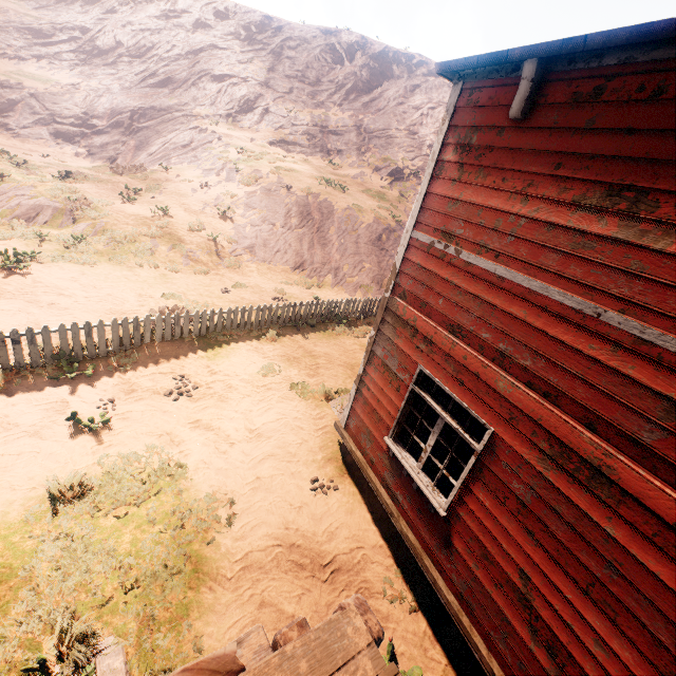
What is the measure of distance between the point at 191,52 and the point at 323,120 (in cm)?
1887

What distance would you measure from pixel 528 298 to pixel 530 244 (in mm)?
584

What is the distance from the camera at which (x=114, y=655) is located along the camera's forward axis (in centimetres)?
380

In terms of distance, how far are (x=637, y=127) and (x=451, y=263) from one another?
2122 millimetres

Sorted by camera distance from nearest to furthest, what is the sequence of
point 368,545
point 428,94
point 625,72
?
point 625,72, point 368,545, point 428,94

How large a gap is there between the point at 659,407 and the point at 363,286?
14700 mm

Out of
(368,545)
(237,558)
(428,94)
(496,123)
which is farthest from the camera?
(428,94)

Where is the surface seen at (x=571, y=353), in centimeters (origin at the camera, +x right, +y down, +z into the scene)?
(228, 15, 329)

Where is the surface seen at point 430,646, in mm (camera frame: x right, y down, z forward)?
(1300, 4345, 4754)

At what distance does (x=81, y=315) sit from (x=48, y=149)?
93.7ft

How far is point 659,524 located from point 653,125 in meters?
3.25

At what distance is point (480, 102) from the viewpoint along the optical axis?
4215mm

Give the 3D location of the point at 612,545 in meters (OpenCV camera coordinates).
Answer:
(2.43, 1.84, 2.99)

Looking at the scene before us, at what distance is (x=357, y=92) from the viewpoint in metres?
38.9

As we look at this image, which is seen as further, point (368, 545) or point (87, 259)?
point (87, 259)

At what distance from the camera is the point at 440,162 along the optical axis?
4.77 m

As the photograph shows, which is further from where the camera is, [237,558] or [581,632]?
[237,558]

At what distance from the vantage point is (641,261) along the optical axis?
9.31 ft

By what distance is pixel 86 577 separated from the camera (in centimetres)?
437

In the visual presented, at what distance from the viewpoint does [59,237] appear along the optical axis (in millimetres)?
13266

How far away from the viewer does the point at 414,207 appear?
5172mm

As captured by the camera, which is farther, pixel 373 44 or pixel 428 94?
pixel 373 44

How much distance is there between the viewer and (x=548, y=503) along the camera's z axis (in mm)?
3449
